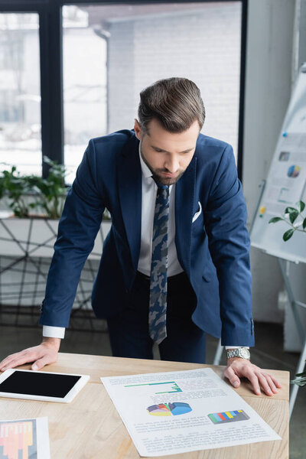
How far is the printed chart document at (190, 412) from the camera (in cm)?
108.1
